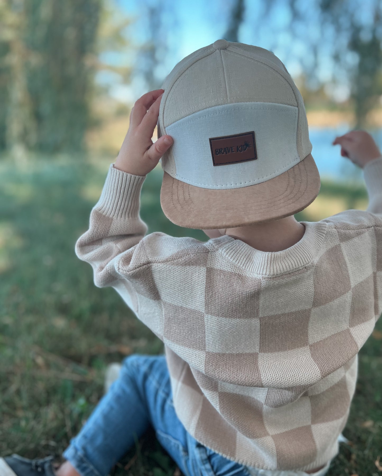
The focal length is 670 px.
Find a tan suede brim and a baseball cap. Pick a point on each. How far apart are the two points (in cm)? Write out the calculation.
Tan suede brim: pixel (240, 199), depth: about 67.8 cm
Baseball cap: pixel (234, 139), depth: about 67.5 cm
Gap in the image plane: about 6.1 cm
Depth gap = 67.8 - 67.5 = 0.3 cm
Distance = sqrt(gap in the image plane^2 + depth gap^2) = sqrt(6.1^2 + 0.3^2) = 6.1 cm
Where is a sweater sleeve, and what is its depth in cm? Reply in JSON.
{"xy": [129, 246], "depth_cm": 75.1}
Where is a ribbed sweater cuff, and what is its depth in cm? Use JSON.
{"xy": [120, 194], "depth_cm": 74.7}
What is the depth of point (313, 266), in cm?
69.1
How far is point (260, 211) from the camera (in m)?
0.672
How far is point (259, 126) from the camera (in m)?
0.677
